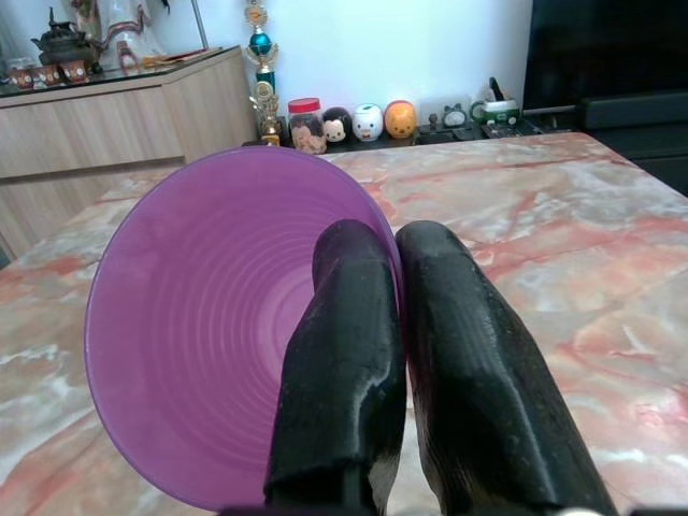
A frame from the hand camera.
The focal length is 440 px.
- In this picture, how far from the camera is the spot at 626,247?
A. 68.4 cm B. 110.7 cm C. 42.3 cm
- C. 42.3 cm
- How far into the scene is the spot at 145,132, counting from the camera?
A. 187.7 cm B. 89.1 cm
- B. 89.1 cm
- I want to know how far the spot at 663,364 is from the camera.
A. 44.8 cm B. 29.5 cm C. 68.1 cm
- B. 29.5 cm
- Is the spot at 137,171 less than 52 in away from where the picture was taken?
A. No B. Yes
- B. Yes
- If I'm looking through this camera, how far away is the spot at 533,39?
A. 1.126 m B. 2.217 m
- A. 1.126 m
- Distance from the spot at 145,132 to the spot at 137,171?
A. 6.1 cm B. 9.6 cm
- B. 9.6 cm
